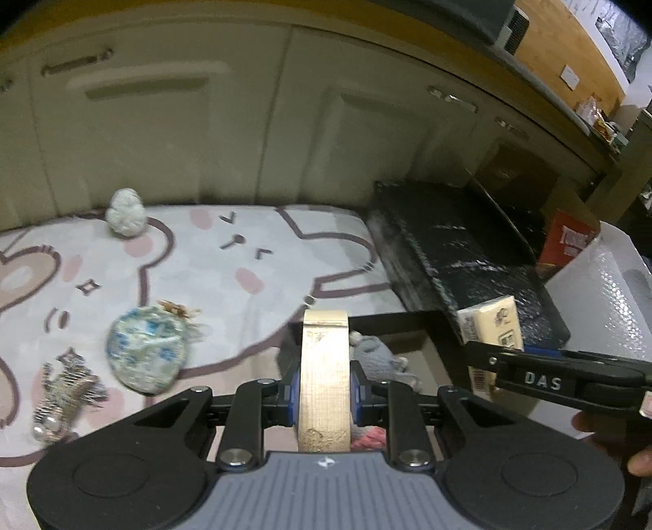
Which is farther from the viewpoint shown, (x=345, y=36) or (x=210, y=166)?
(x=210, y=166)

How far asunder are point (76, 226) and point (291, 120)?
13.94 inches

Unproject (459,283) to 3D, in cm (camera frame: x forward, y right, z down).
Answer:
(38.1, 17.4, -1.8)

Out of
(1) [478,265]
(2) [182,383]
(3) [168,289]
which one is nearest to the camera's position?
(2) [182,383]

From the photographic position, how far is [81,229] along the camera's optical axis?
333 mm

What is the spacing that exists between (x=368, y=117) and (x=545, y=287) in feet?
1.434

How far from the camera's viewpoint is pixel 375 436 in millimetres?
250

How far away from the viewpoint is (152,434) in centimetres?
6.2

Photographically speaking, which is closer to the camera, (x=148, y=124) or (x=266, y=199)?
(x=148, y=124)

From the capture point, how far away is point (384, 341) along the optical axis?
0.359 meters

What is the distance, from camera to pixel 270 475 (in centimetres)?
5.5

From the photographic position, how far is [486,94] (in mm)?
371

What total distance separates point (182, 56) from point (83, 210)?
27.6 cm

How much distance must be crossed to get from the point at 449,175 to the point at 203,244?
452 millimetres

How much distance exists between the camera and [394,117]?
39.8 cm

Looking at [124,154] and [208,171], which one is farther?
[208,171]

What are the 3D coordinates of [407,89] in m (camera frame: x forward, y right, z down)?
(0.360, 0.114, -0.299)

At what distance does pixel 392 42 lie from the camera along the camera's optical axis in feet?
0.950

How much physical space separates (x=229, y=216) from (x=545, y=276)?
21.92 inches

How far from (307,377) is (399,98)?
0.421 m

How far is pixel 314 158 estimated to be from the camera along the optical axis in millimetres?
427

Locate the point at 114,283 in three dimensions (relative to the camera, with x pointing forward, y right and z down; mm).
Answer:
(308, -262, -16)

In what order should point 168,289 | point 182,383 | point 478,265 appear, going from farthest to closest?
1. point 478,265
2. point 168,289
3. point 182,383
